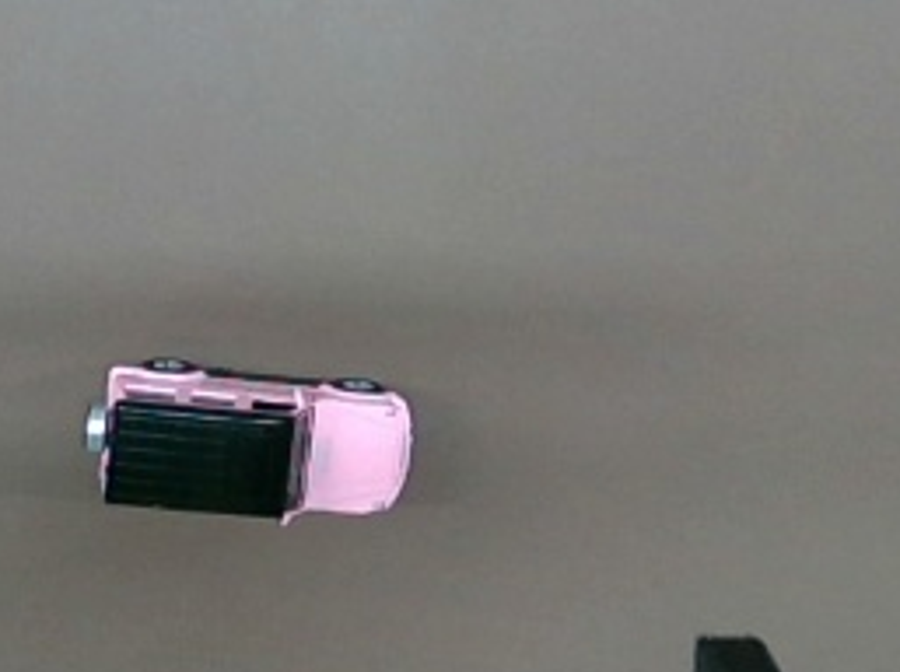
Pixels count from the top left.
Measured across, the pink jeep toy comes to 5.6cm.
